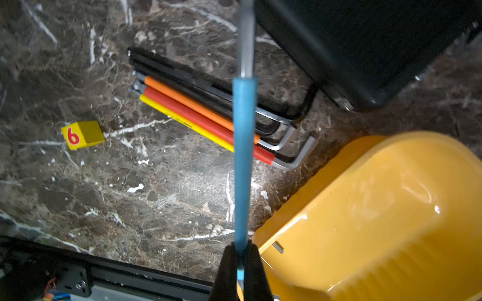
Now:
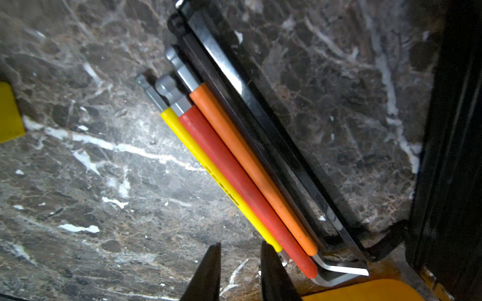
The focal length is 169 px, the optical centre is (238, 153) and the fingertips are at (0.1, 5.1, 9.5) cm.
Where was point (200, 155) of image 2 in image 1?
[161, 108]
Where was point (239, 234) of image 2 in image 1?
[211, 154]
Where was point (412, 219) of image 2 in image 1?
[313, 78]
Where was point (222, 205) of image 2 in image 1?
[190, 137]
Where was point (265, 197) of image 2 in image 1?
[200, 113]
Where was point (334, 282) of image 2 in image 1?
[297, 162]
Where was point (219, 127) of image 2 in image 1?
[162, 89]
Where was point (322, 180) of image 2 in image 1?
[229, 88]
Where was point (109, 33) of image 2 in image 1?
[117, 81]
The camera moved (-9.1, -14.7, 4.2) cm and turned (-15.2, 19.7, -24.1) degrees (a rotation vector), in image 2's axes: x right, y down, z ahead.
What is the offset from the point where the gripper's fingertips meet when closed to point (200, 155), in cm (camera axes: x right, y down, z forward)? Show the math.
Same point in image 1: (161, 108)
Lens distortion: small
Corrected for the turn = (161, 108) rotated by (15.2, -19.7, 24.1) degrees = (105, -22)
Shift in y = -22 − 155 = -177 px
Pixels from centre = -22 − 153 = -175 px
Depth = (focal length × move down − pixels from centre × move ahead) ÷ shift = (169 × (-14.7) − (-175) × 4.2) ÷ (-177) = (-2484.3 − (-735)) ÷ (-177) = -1749.3 ÷ (-177) = 9.9 cm
Right of the camera = (x − centre x) × depth ÷ focal length = (200 − 238) × 9.9 ÷ 169 = -2.2 cm
Down from the camera = (y − centre y) × depth ÷ focal length = (155 − 153) × 9.9 ÷ 169 = 0.1 cm
Offset = (right, down, depth) − fingertips = (-2.2, 0.1, 9.9) − (0.1, 5.1, 9.5) = (-2.3, -5.0, 0.4) cm
Is that point where the fingertips would close? no
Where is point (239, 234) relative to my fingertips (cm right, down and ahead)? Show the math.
Same point in image 1: (211, 154)
Lens distortion: small
Corrected for the turn = (211, 154) rotated by (15.2, -19.7, 24.1) degrees = (157, 79)
Shift in y = 79 − 234 = -155 px
Pixels from centre = 79 − 153 = -74 px
Depth = (focal length × move down − pixels from centre × move ahead) ÷ shift = (169 × (-14.7) − (-74) × 4.2) ÷ (-155) = (-2484.3 − (-310.8)) ÷ (-155) = -2173.5 ÷ (-155) = 14.0 cm
Right of the camera ≈ 0.1 cm
Down from the camera ≈ 6.3 cm
Offset = (right, down, depth) − fingertips = (0.1, 6.3, 14.0) − (0.1, 5.1, 9.5) = (0.0, 1.2, 4.5) cm
Is that point where the fingertips would close? no
